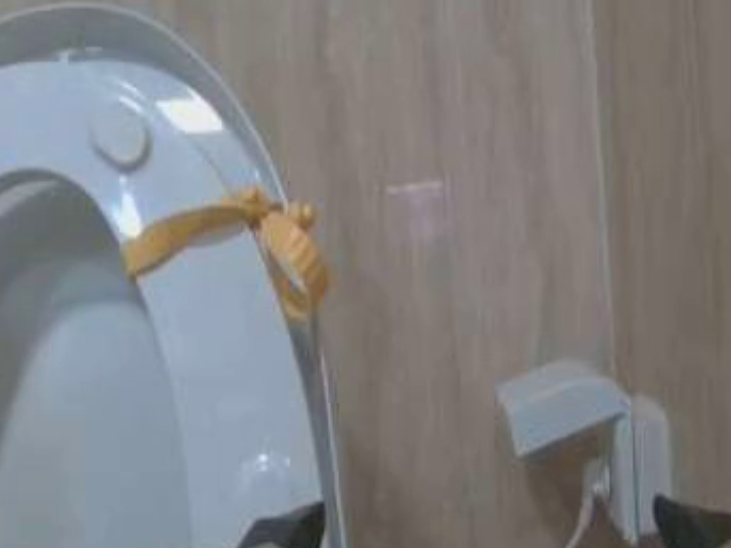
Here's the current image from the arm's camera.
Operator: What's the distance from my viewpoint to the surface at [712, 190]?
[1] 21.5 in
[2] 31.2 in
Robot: 1
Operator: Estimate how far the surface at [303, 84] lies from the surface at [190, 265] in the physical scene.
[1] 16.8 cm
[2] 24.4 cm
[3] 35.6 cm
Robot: 3
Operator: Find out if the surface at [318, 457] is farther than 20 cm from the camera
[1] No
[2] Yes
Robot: 2
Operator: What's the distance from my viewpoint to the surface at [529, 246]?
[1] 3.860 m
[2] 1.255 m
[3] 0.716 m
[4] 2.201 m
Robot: 3
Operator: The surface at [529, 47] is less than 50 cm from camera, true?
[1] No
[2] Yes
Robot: 1
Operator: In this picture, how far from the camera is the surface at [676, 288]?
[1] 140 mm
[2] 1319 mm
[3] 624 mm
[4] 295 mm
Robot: 3
